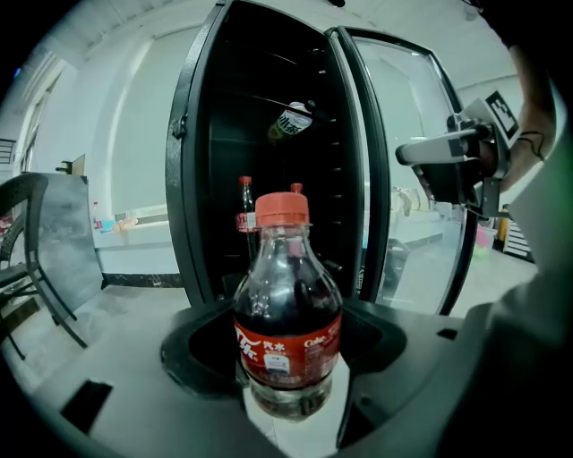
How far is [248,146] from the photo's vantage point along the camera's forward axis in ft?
1.40

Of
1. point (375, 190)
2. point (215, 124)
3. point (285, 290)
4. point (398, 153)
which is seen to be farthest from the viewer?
point (215, 124)

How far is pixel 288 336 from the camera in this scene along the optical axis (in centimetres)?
7.3

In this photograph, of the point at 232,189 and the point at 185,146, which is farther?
the point at 232,189

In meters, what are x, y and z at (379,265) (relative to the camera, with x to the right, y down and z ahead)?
(0.218, 0.082, 0.277)

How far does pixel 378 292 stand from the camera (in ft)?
0.98

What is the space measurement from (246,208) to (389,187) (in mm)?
313

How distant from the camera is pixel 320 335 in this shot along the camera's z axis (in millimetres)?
77

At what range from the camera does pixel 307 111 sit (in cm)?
31.0

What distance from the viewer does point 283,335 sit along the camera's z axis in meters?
0.07

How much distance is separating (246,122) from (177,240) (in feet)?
1.54

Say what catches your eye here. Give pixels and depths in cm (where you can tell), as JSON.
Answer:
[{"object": "soda bottle", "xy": [287, 294], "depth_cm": 8.1}, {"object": "red label", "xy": [286, 345], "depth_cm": 7.1}, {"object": "fridge", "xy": [190, 180], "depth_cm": 15.0}, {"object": "small white sticker", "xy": [276, 362]}]

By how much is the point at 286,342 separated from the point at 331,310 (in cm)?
3.8

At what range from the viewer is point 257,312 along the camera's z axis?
8.1 cm

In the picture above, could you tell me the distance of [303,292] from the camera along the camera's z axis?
0.270 feet

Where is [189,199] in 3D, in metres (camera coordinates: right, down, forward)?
(-0.129, -0.042, 0.154)
